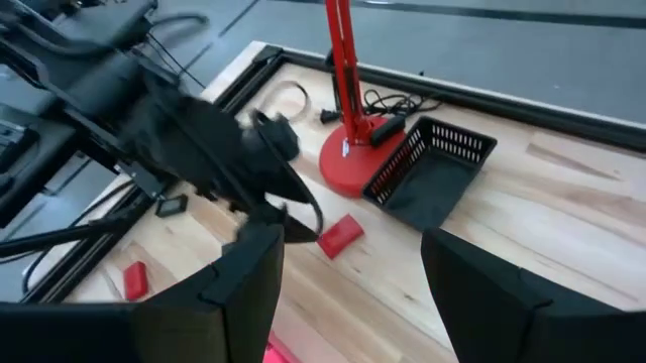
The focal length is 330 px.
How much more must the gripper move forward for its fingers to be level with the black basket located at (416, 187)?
0.348 m
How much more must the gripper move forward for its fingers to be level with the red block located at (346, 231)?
0.313 m
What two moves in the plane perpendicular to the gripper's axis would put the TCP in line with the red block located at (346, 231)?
right: 0.021 m, then down: 0.170 m
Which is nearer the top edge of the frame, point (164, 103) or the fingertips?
point (164, 103)
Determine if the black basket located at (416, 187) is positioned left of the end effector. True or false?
false
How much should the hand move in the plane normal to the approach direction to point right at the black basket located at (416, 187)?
right: 0.123 m, then down: 0.117 m
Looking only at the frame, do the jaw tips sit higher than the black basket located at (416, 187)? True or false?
false
